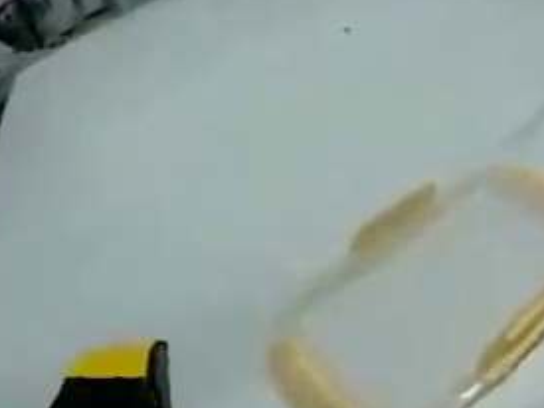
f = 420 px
- camera distance pixel [416, 135] minus pixel [410, 300] (m): 0.090
- pixel [495, 26] camera range (m): 0.393
- camera depth of pixel [527, 80] (m): 0.314
- pixel [497, 129] depth from viewpoint (m): 0.283
- depth at pixel [64, 135] (m): 0.495
- pixel [527, 315] depth (m): 0.156
